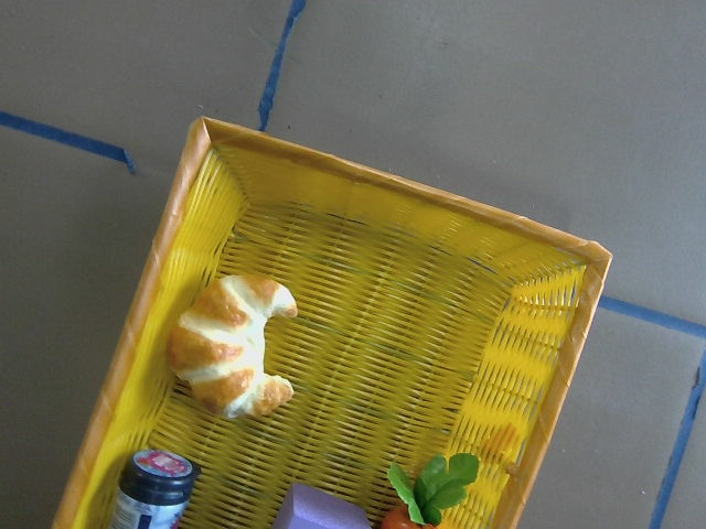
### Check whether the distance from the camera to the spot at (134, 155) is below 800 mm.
Yes

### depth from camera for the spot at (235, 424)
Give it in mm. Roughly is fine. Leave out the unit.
378

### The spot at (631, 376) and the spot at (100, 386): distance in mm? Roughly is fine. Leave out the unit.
411

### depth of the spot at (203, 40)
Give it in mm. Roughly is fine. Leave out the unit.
378

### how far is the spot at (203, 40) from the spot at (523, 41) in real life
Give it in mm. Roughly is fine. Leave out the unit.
244

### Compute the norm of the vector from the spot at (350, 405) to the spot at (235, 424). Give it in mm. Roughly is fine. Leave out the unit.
86

